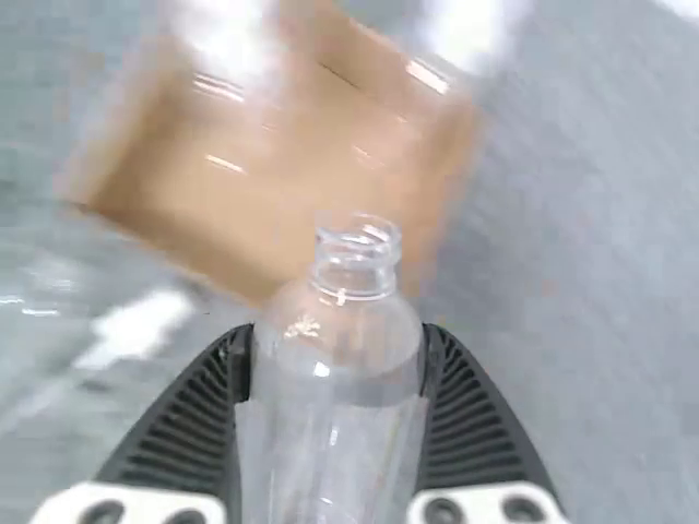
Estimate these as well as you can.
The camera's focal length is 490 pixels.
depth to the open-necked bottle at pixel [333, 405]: 11.4 centimeters
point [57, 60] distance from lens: 26.4 centimeters
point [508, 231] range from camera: 32.9 centimeters
